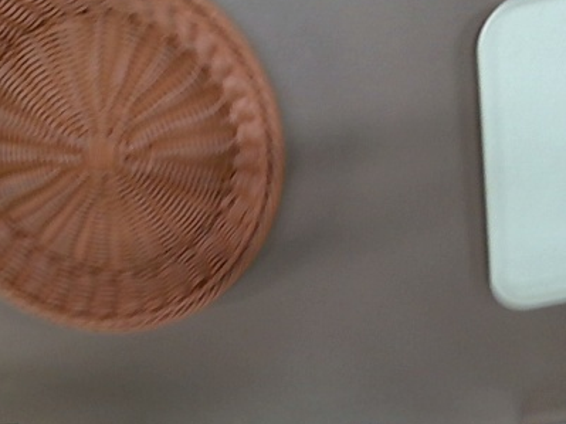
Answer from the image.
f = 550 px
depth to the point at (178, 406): 21.6 inches
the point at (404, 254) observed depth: 20.3 inches
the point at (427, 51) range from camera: 18.4 inches
